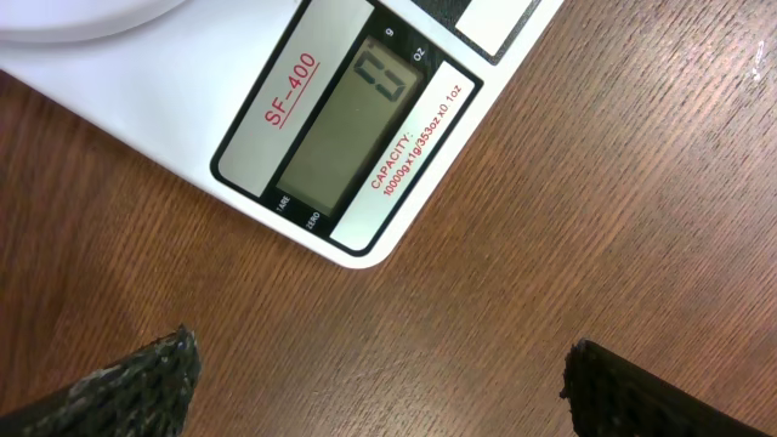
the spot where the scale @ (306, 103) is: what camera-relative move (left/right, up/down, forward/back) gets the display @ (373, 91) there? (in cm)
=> 1.9 to the left, 0.4 down and 0.2 back
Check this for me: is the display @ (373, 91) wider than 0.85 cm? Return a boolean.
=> True
